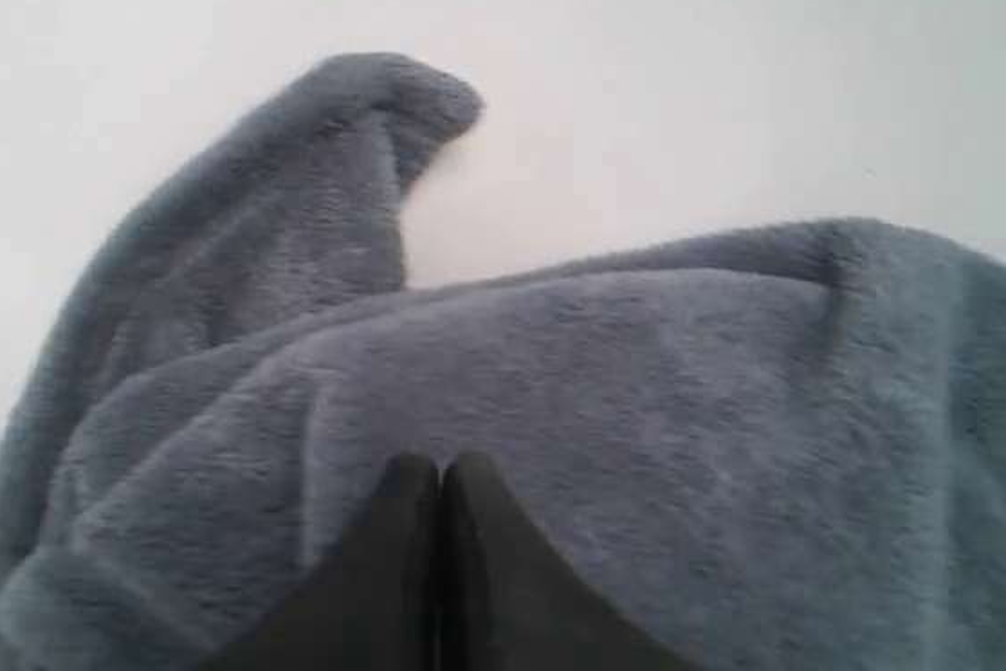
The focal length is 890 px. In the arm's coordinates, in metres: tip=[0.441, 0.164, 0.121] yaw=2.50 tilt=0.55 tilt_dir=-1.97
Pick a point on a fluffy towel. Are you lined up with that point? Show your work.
Fluffy towel: pixel (747, 424)
Spot straight below the gripper: (492, 519)
Offset right in the image ≈ 0.055 m
Offset up in the image ≈ 0.023 m
Image right, in the arm's axes = (cos(yaw), sin(yaw)) = (cos(2.50), sin(2.50)) = (-0.801, 0.598)
Image up, in the arm's axes = (-sin(yaw), cos(yaw)) = (-0.598, -0.801)
Move = offset right × image right + offset up × image up = 0.055 × (-0.801, 0.598) + 0.023 × (-0.598, -0.801) = (-0.058, 0.014) m
Goal = tip + move = (0.441, 0.164) + (-0.058, 0.014) = (0.383, 0.178) m
Distance to move = √((-0.058)² + 0.014²) = 0.060 m
Lined up (within 0.02 m)? 0.060 ≥ 0.02, so no
